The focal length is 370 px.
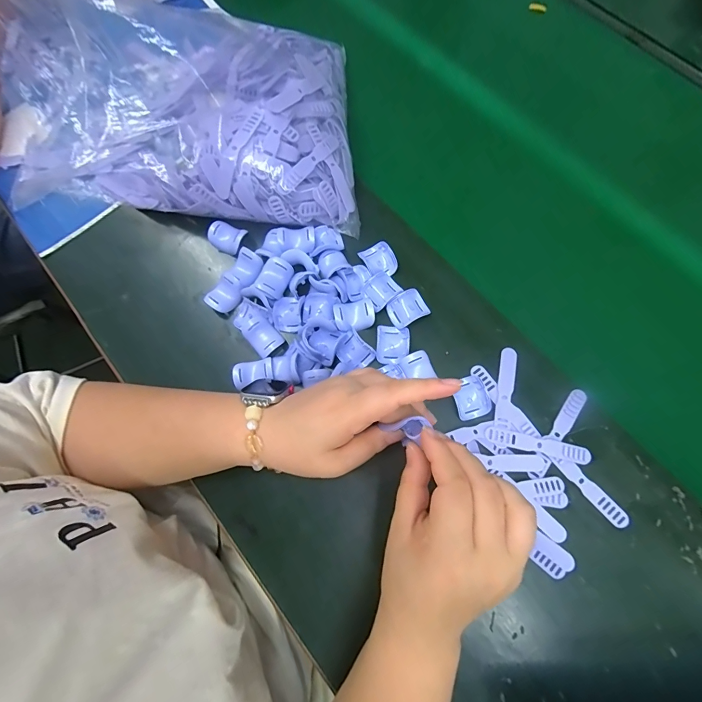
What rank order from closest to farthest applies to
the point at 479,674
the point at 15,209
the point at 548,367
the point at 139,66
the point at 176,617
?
the point at 176,617, the point at 479,674, the point at 548,367, the point at 15,209, the point at 139,66

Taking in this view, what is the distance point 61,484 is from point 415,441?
248 mm

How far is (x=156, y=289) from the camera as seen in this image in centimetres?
40.2

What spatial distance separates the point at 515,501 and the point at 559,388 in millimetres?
175

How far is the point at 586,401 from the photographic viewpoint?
1.140 feet

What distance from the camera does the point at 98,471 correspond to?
292mm

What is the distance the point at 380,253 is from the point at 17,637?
0.370m

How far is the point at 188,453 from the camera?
28.9 cm

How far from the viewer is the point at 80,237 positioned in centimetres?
43.8

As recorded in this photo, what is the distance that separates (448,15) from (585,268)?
2.069 feet

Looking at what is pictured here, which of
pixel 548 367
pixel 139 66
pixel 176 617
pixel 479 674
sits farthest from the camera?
pixel 139 66

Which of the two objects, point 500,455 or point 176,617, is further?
point 500,455

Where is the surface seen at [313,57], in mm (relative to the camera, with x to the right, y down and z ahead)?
(-44, -348, 442)

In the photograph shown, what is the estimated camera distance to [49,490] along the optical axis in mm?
248

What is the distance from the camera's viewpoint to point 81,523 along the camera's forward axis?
0.230 meters

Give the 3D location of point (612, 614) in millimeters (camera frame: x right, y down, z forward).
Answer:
(212, 213, 302)

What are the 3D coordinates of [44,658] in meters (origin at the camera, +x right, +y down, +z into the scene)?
(-0.145, 0.146, 0.177)

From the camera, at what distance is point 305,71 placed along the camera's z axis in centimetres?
40.3

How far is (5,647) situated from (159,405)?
0.169m

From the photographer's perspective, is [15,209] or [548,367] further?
[15,209]

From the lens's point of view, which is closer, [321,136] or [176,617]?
[176,617]

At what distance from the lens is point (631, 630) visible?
29.8cm

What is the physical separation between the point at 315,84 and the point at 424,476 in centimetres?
40.6
